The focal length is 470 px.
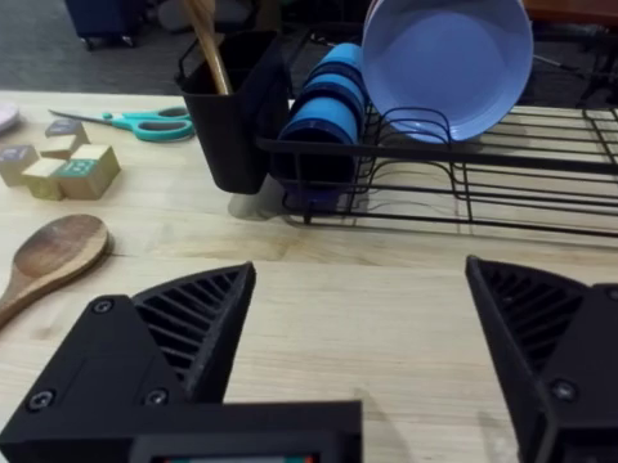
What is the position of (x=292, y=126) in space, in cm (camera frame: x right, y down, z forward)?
(-1.3, -8.9, 40.2)

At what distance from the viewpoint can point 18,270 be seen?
0.410 m

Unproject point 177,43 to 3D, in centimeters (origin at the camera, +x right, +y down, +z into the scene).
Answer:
(-79.1, -114.3, 292.1)

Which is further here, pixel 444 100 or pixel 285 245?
pixel 444 100

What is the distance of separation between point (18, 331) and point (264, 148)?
22.8 cm

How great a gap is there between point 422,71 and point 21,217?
429 millimetres

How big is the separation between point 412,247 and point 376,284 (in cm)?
5.6

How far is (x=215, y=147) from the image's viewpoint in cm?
40.0

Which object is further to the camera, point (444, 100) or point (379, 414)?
point (444, 100)

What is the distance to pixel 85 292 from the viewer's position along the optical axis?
0.399 meters

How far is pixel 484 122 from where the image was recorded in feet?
1.612

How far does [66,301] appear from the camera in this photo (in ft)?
1.288

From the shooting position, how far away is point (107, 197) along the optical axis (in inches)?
19.58

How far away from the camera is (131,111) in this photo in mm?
647

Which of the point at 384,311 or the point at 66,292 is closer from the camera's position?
the point at 384,311

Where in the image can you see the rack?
[518, 167]

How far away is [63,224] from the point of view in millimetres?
442

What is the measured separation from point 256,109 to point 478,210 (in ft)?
0.745
